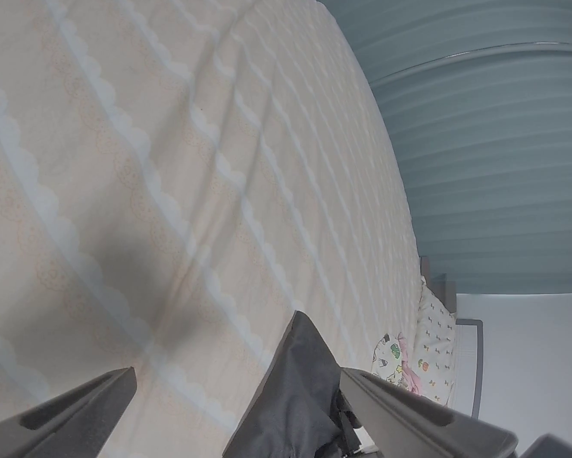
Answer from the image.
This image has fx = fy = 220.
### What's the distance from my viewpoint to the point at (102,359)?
3.8 in

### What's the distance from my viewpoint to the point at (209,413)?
5.9 in

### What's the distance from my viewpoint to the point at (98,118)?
4.6 in

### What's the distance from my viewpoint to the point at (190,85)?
7.3 in

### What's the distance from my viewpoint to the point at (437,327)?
47.4 in

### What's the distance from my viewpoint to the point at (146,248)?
5.4 in

